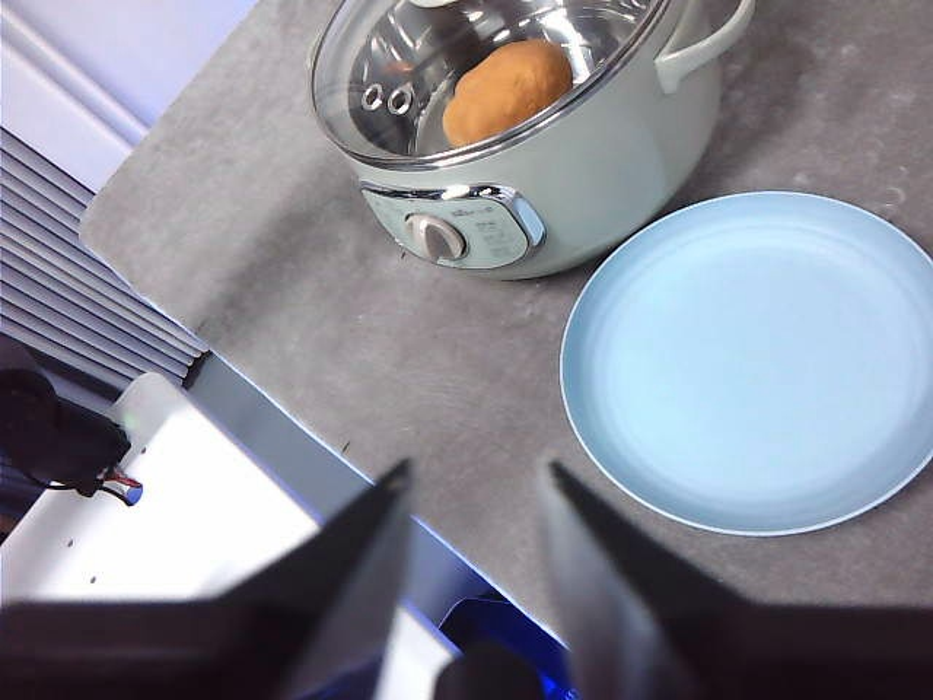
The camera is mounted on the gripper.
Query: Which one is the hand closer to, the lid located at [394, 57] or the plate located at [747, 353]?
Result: plate
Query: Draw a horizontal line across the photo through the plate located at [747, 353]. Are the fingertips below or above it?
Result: below
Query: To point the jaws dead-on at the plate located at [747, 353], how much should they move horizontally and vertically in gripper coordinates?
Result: right by 15.1 cm / down by 6.4 cm
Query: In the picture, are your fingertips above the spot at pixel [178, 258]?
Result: no
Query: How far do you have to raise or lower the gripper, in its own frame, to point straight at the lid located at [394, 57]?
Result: up by 9.5 cm
